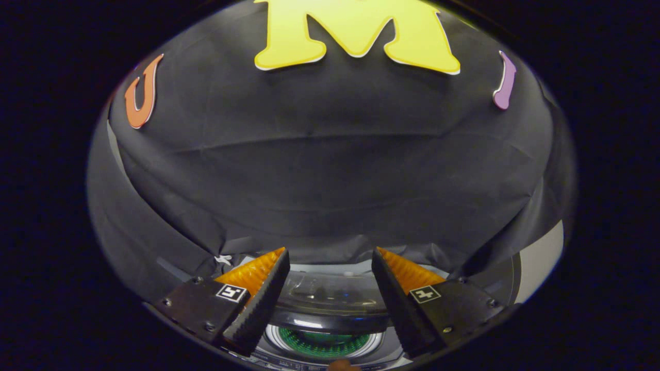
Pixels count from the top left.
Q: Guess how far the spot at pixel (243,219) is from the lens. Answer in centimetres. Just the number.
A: 55.6
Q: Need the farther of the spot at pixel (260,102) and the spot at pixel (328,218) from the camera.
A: spot at pixel (328,218)
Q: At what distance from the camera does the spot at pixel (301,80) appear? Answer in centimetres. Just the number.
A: 23.2
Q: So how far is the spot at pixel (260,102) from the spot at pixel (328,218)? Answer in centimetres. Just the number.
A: 42.2
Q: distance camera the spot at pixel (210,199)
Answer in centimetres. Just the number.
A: 49.1
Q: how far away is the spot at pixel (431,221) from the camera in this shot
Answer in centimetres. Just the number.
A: 54.5
